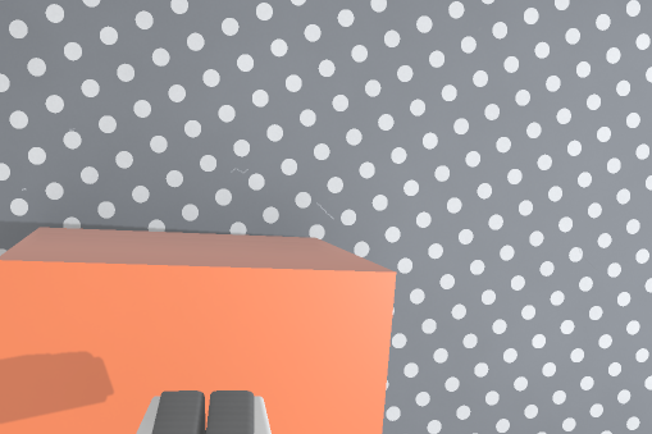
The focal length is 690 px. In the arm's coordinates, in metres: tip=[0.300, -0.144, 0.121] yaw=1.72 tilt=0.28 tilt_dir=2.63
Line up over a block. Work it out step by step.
Block: at (186, 330)
Where the gripper would land: (196, 375)
Error right in the image ≈ -0.001 m
Error up in the image ≈ 0.011 m
Image right, in the arm's axes = (cos(yaw), sin(yaw)) = (cos(1.72), sin(1.72)) = (-0.149, 0.989)
Image up, in the arm's axes = (-sin(yaw), cos(yaw)) = (-0.989, -0.149)
Move = error right × image right + error up × image up = -0.001 × (-0.149, 0.989) + 0.011 × (-0.989, -0.149) = (-0.011, -0.003) m
New position = tip + move = (0.300, -0.144) + (-0.011, -0.003) = (0.289, -0.147) m
Distance to move = √((-0.011)² + (-0.003)²) = 0.011 m
Lined up to begin with (within 0.02 m)? 0.011 < 0.02, so yes
